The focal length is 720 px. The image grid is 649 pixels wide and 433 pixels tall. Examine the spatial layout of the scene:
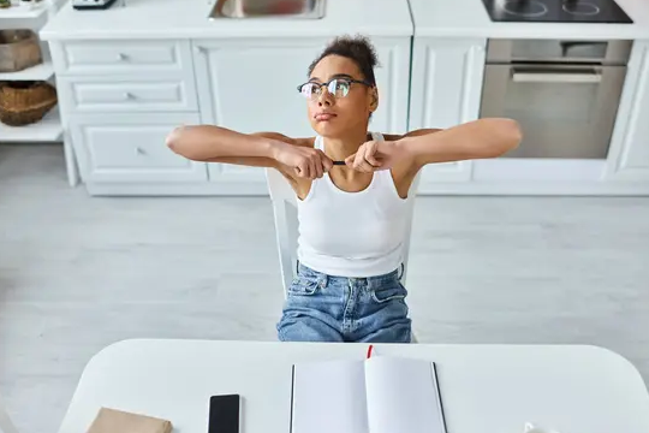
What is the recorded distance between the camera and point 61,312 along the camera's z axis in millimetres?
2586

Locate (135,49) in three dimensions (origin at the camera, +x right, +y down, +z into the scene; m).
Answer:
(-0.74, -0.65, 2.83)

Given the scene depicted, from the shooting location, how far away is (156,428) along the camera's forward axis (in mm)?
1271

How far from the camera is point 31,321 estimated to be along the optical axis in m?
2.54

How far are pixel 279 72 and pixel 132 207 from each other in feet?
2.94

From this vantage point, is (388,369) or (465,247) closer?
(388,369)

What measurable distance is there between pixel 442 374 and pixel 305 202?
19.3 inches

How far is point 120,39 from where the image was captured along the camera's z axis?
2788 millimetres

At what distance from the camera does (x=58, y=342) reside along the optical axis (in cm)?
246

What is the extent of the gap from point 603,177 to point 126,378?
236cm

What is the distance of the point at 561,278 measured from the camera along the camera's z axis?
2707 millimetres

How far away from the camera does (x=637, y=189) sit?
3141 mm

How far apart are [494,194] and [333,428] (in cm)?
209

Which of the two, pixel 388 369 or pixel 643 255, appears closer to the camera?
pixel 388 369

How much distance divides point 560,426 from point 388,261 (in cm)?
56

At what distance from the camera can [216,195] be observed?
322cm

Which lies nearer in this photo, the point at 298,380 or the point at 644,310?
the point at 298,380

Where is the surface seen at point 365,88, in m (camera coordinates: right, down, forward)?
(0.09, -0.28, 1.56)

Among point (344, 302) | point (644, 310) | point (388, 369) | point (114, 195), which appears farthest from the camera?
point (114, 195)

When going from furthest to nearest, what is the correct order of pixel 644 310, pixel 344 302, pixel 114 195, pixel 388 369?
pixel 114 195
pixel 644 310
pixel 344 302
pixel 388 369

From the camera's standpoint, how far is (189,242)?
9.62 feet

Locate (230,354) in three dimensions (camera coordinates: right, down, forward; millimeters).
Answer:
(-186, 272, 1427)

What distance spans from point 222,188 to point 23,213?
0.86 meters
